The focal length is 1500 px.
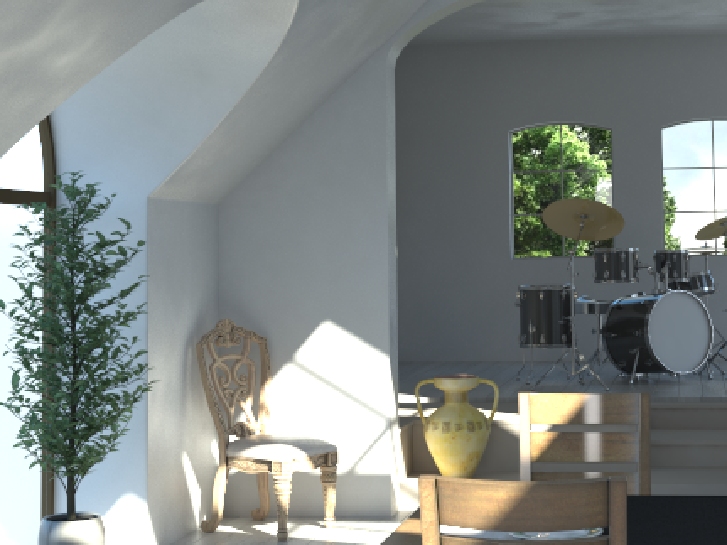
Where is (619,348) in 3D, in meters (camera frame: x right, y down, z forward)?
(1.95, 0.58, 11.38)

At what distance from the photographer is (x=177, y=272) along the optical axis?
8244 mm

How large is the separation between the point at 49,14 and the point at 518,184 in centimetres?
899

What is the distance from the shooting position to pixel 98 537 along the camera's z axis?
7150 millimetres

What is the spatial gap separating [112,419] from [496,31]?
697 cm

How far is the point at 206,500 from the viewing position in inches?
344

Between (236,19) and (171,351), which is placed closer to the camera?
(236,19)

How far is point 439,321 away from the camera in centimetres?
1390

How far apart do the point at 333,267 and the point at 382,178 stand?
595 millimetres

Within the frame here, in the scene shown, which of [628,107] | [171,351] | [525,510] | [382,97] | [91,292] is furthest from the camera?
[628,107]

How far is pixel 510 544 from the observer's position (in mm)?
3348

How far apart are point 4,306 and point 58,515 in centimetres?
104

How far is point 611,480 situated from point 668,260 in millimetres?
8412

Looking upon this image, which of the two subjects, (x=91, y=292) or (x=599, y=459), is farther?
(x=91, y=292)

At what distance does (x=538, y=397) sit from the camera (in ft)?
17.5

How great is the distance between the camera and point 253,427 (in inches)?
340

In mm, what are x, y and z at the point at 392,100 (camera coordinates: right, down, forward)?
(170, -1025, 8884)

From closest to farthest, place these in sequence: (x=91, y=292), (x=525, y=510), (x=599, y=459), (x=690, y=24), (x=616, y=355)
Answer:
(x=525, y=510) < (x=599, y=459) < (x=91, y=292) < (x=616, y=355) < (x=690, y=24)

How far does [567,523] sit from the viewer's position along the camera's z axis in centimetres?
332

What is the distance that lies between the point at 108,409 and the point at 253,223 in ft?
5.16

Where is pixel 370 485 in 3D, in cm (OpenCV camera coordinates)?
(5, 121, 877)

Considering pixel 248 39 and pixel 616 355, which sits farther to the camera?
pixel 616 355

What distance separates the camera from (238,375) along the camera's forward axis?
352 inches
